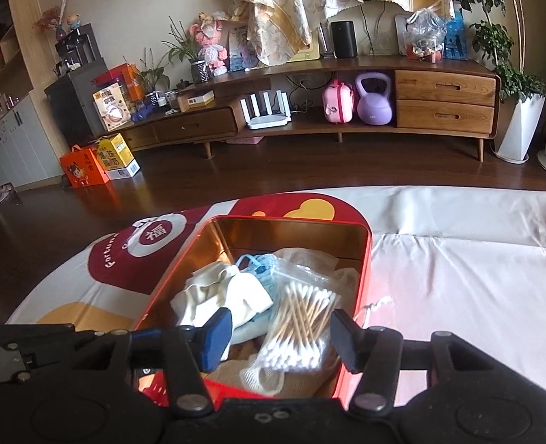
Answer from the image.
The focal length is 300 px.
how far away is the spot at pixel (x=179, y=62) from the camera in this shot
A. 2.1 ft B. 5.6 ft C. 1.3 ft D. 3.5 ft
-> B
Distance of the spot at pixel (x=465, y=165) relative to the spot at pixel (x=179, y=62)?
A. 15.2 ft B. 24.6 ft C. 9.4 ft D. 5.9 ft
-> D
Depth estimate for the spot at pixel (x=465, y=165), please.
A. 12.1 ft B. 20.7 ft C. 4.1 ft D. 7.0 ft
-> C
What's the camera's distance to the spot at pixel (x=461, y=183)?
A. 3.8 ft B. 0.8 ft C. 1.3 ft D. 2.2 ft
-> A
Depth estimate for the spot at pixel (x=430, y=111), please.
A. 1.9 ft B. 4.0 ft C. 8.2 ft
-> B
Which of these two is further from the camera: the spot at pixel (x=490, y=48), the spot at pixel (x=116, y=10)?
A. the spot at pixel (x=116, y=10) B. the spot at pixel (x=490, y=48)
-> A
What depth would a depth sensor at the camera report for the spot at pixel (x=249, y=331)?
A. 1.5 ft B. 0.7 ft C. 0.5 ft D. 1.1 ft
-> B
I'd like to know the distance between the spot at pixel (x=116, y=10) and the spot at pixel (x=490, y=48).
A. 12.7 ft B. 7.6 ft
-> B
